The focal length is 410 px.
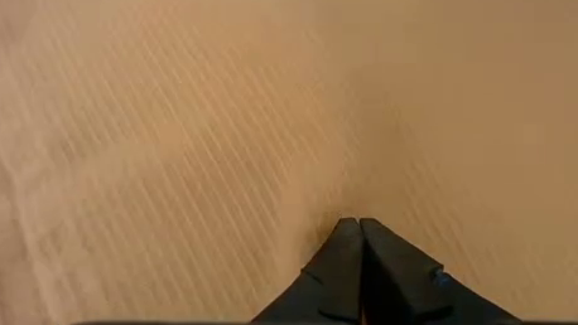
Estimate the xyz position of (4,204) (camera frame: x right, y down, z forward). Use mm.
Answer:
(-84, 13, 128)

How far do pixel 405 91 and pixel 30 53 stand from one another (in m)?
0.129

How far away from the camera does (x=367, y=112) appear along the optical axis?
135 millimetres

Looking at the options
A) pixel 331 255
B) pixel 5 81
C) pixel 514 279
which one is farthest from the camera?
pixel 5 81

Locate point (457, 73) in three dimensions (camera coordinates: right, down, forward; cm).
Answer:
(6.0, -3.1, 14.0)

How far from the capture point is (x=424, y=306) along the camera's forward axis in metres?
0.061

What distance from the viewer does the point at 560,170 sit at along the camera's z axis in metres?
0.126

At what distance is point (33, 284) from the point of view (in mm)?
119

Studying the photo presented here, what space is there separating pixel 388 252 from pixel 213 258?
5.7 centimetres

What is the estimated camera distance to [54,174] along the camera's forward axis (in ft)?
0.428

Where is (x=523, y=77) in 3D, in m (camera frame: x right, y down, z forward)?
(0.083, -0.030, 0.139)

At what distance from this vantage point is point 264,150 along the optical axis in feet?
0.432

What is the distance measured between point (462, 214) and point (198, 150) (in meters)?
0.085

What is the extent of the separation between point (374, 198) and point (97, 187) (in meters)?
0.084

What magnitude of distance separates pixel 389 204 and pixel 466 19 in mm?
80

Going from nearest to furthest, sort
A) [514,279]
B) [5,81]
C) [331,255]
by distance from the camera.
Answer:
1. [331,255]
2. [514,279]
3. [5,81]

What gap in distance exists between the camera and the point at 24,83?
0.143 meters

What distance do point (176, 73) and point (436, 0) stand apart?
99 mm

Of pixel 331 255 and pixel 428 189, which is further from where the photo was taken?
pixel 428 189

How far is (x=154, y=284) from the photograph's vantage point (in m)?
0.117

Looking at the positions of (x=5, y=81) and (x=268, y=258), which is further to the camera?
(x=5, y=81)

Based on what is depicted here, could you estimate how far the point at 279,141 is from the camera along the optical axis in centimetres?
13.2

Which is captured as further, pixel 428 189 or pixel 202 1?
pixel 202 1
